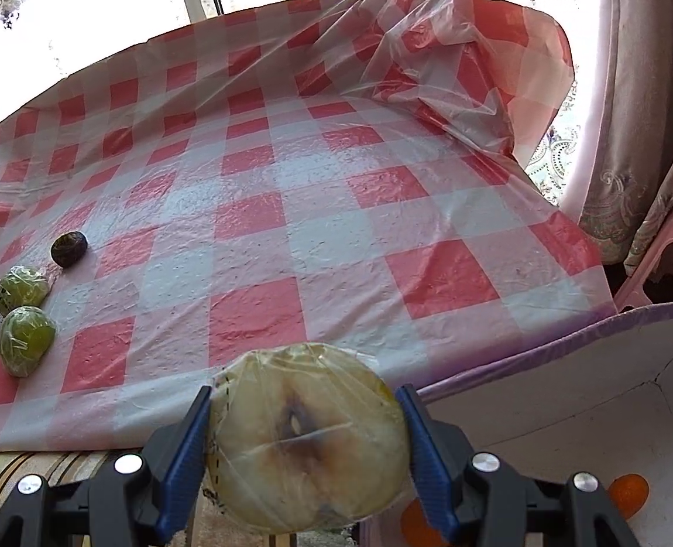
Looking at this photo, what's the depth of the white box at 602,416? Give it in centimetres. Answer: 23.0 cm
What's the depth of the spot at 399,357 in this frame? Give it in centimetres. Answer: 17.7 cm
Tell me: the spot at 567,225 or the spot at 84,512, which is nearer the camera? Answer: the spot at 84,512
How far away does the spot at 394,537 sit from the point where this was shot? Give it in centimetres. Answer: 19.2 cm
what depth is the spot at 361,241 at
Give it in centimetres. Answer: 24.5 cm
distance from camera to the spot at 112,304? Give it in centimetres. Answer: 23.2 cm
